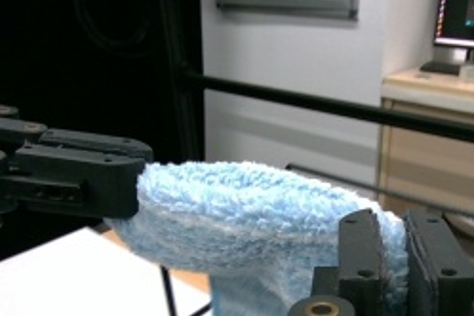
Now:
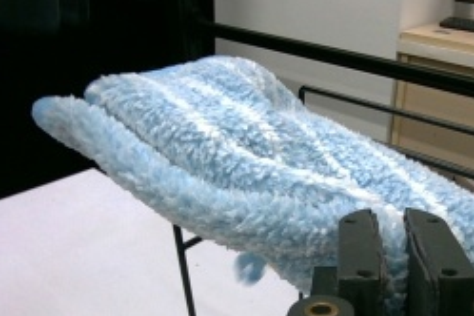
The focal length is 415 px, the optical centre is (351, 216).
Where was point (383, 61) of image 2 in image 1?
[368, 109]
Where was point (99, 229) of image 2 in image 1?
[94, 292]
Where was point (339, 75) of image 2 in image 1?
[326, 120]
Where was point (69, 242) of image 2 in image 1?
[63, 307]
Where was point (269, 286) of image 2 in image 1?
out of view
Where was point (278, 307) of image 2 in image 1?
out of view
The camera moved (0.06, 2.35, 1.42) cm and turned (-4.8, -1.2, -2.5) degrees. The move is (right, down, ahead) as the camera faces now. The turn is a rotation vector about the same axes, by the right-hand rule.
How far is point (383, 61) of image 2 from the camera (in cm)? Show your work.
Match in image 1: (368, 109)
Lens distortion: small
Corrected for the turn = (368, 109) rotated by (4.8, 1.2, 2.5) degrees = (383, 72)
Parallax in y = 72 - 61 = 11 px
Pixels from centre = 72 - 216 = -144 px
Depth = (focal length * move down - pixels from centre * move ahead) / parallax = (415 * 2.35 - (-144) * 1.42) / 11 = (975.25 - (-204.48)) / 11 = 1179.73 / 11 = 107.2 cm
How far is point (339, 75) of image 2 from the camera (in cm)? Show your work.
Match in image 1: (326, 120)
Lens distortion: small
Corrected for the turn = (326, 120) rotated by (4.8, 1.2, 2.5) degrees = (339, 82)
Parallax in y = 82 - 75 = 7 px, too small to triangulate
Depth ~ 152.8 cm
